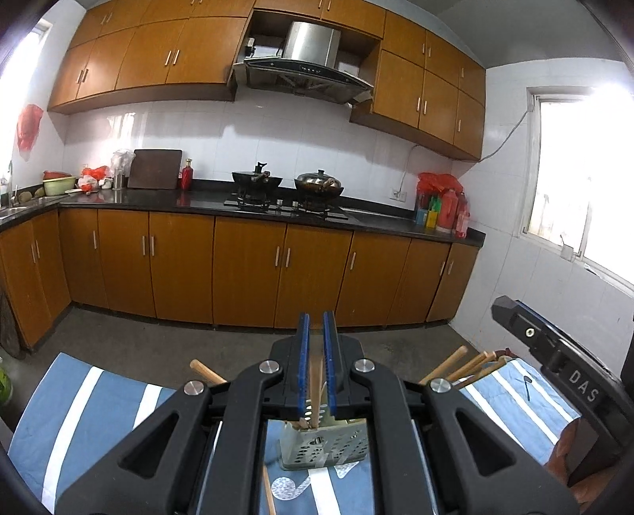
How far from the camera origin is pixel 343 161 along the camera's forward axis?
1785mm

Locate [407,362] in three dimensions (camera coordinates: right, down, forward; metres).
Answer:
(0.602, 0.692, 1.419)

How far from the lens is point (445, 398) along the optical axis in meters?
0.058

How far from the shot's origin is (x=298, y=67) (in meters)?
1.092

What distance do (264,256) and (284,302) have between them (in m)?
0.316

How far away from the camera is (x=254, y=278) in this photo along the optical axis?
1328mm

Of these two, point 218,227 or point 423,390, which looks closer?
point 423,390

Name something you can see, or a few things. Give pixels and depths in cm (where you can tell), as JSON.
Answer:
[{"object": "kitchen counter", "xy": [206, 195]}, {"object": "wooden chopstick", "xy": [316, 388]}, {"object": "blue striped tablecloth", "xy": [99, 416]}, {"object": "pale green perforated utensil holder", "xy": [325, 448], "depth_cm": 22.7}, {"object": "grey floor", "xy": [159, 337], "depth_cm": 118.7}, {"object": "dark spoon", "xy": [527, 381]}]

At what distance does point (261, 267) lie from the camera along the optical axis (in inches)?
51.73

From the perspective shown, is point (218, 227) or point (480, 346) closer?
point (218, 227)

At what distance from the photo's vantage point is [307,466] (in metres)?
0.246

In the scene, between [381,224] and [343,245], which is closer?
[343,245]

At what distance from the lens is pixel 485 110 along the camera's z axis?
1.498 meters

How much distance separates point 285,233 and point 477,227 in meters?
1.597

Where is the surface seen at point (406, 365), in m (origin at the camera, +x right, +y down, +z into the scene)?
(0.583, 0.698, 1.387)

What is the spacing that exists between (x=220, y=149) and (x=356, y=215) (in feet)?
3.587

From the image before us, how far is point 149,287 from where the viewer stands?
1186 millimetres

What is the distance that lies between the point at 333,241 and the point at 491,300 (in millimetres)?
1367
